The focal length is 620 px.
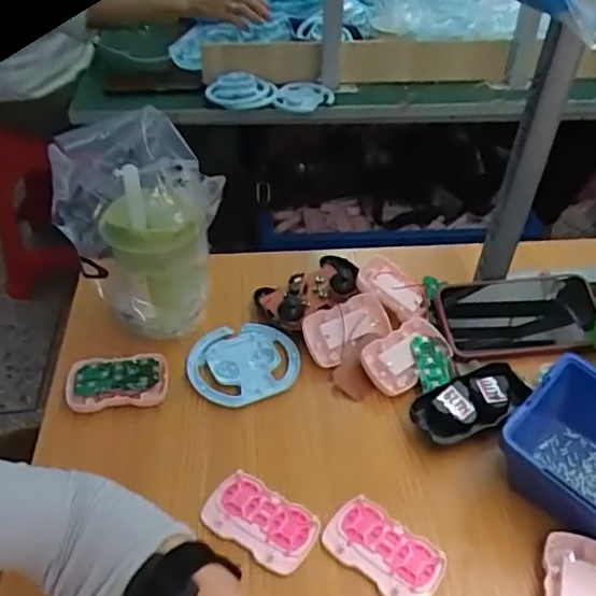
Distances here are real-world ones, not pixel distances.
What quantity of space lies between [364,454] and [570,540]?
0.17 metres

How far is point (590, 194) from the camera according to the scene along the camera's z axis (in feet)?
6.70

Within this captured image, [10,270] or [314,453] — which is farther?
[10,270]

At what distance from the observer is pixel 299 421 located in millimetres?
565

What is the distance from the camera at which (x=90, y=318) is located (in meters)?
0.59

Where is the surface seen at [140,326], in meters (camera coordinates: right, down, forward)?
(-0.155, 0.028, 0.611)

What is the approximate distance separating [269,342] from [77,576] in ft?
0.98

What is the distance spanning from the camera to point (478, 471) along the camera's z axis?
0.51m

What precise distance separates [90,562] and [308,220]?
1071mm

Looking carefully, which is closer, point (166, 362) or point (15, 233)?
point (166, 362)

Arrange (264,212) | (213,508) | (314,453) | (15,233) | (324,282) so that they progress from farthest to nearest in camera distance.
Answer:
(15,233), (264,212), (324,282), (314,453), (213,508)

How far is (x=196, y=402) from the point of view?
0.57 m

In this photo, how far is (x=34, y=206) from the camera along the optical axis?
5.710ft

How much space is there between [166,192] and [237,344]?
162mm

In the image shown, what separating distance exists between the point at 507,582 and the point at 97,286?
42.2cm

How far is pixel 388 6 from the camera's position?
3.532 feet

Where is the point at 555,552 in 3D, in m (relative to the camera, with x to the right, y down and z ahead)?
(0.192, 0.189, 0.463)

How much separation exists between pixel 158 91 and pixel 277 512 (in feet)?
2.44

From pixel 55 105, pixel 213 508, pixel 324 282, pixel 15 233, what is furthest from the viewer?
pixel 15 233

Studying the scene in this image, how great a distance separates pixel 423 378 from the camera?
575mm

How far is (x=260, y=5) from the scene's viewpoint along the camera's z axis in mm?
1117

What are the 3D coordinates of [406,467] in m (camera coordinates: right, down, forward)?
(0.092, 0.144, 0.528)

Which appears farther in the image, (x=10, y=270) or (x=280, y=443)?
(x=10, y=270)
